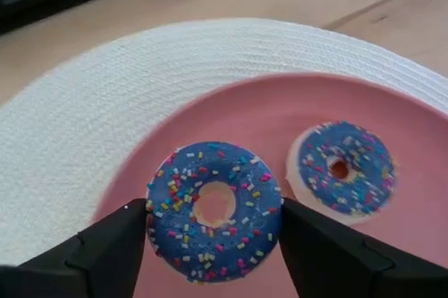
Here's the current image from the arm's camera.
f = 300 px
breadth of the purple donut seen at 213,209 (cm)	4.2
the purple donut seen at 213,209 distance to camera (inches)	3.9
